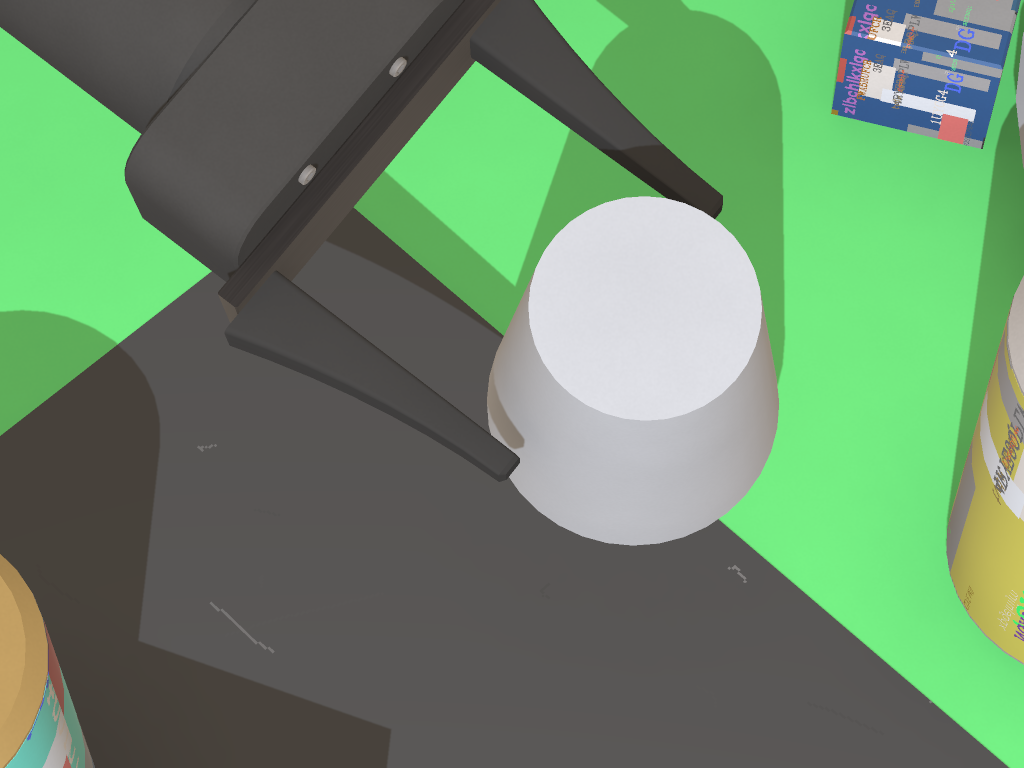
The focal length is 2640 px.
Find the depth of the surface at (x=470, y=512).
Approx. 69.4 cm
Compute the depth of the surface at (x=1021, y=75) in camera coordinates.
Approx. 74.2 cm
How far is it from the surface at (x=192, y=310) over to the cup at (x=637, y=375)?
Approx. 18.8 cm
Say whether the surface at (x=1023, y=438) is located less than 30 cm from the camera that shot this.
No
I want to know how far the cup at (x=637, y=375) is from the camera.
Approx. 58.0 cm
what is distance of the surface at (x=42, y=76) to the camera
Approx. 77.0 cm
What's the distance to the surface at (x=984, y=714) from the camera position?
Approx. 66.4 cm
